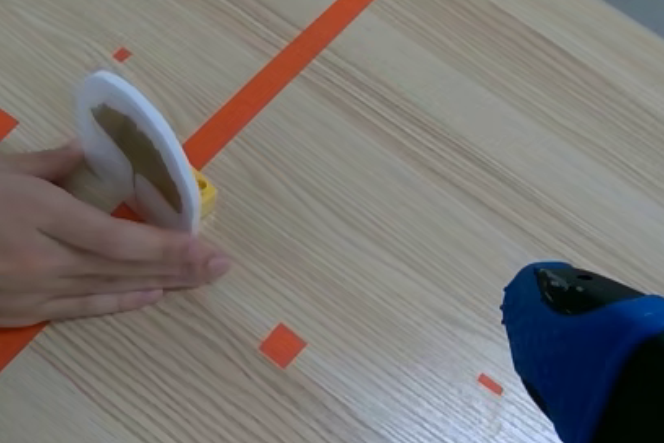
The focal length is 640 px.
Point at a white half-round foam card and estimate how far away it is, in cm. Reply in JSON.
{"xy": [132, 147], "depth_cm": 31.6}
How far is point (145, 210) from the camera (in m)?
0.355
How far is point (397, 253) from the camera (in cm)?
38.9
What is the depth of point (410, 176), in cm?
41.2
